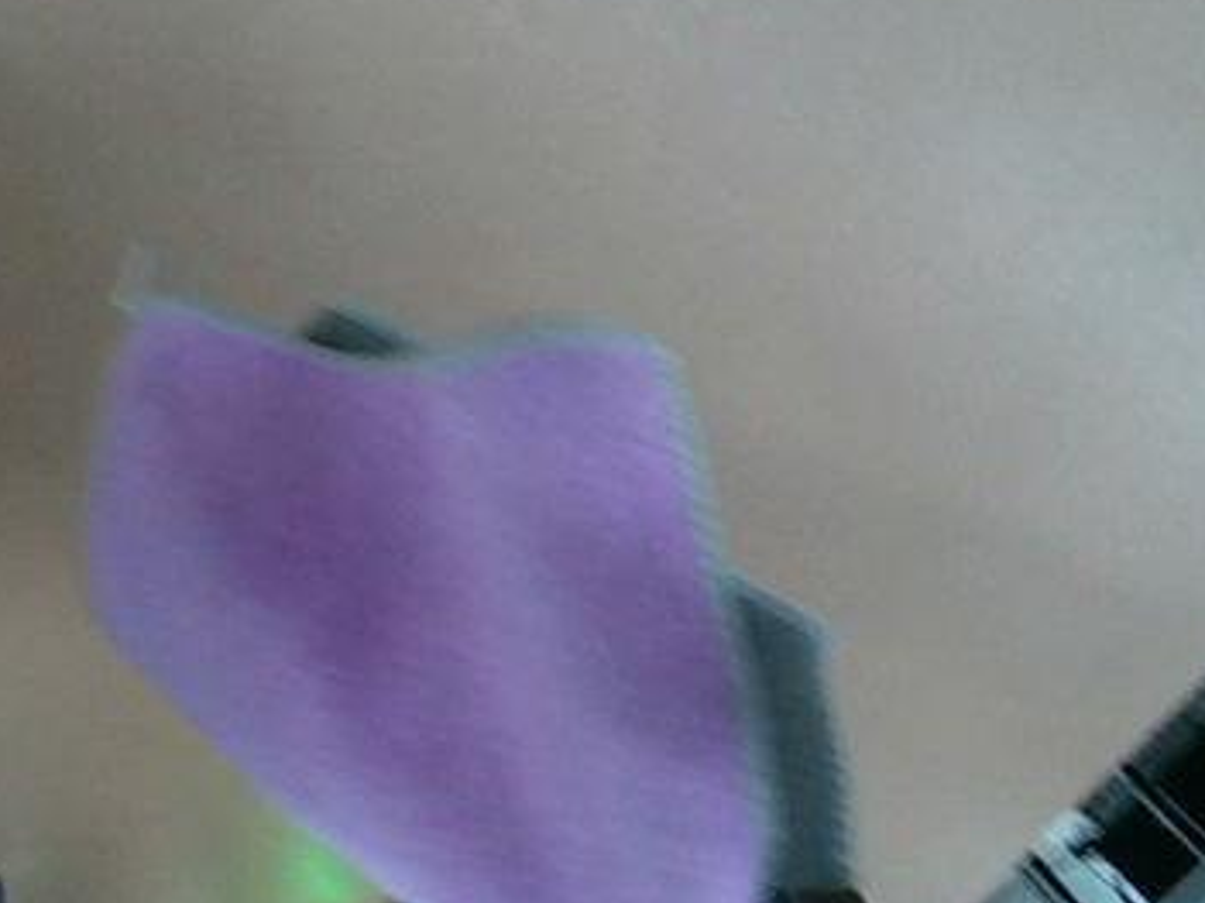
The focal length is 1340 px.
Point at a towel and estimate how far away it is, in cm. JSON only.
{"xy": [423, 578], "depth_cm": 20.5}
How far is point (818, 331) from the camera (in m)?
0.772
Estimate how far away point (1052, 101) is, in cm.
74.3
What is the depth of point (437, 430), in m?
0.201
